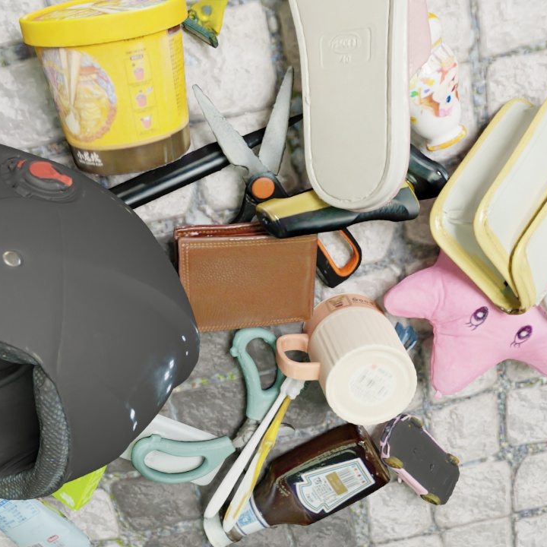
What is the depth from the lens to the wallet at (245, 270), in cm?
60.3
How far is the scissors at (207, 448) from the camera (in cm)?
66.6
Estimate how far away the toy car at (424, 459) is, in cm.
70.8
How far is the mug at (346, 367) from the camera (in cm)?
62.5
